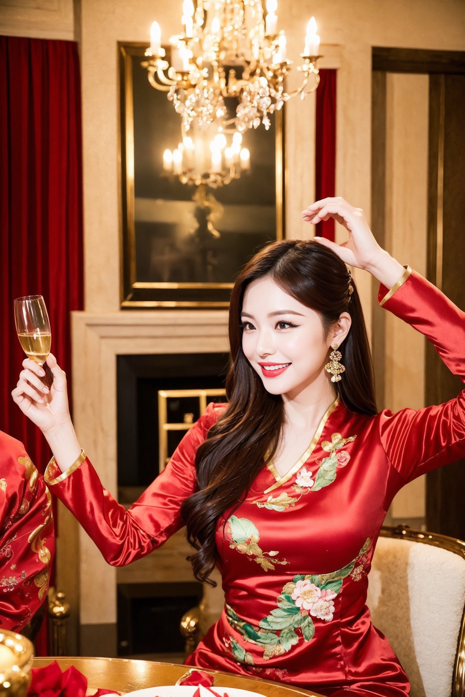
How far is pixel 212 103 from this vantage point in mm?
2775

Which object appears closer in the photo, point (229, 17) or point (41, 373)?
point (41, 373)

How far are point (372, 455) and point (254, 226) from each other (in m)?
2.27

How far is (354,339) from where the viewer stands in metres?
1.68

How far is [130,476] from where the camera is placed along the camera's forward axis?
362 cm

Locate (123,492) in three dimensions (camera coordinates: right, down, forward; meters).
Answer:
(-0.59, 0.79, 3.62)

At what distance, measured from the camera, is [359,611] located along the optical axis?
5.06 ft

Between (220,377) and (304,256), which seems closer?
(304,256)

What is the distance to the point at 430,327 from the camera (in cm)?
151

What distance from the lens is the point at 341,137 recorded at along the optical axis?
3.66 m

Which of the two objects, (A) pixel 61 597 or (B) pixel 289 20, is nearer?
(A) pixel 61 597

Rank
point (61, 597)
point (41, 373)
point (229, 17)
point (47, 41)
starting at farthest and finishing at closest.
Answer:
1. point (47, 41)
2. point (229, 17)
3. point (61, 597)
4. point (41, 373)

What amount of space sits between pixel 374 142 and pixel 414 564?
290 centimetres

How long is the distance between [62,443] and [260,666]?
2.17 feet

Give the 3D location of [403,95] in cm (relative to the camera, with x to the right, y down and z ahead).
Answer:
(101, -150, 393)

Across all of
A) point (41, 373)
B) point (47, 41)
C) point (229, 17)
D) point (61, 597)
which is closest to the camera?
point (41, 373)

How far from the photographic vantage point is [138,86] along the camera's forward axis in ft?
11.4

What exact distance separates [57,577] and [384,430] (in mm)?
2422

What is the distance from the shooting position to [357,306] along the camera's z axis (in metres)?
1.67

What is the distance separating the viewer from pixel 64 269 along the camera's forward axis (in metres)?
3.46

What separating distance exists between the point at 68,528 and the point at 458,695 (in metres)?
2.34

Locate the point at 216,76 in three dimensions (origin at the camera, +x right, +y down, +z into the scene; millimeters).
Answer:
(-66, -1103, 2684)

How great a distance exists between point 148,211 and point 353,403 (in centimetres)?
218
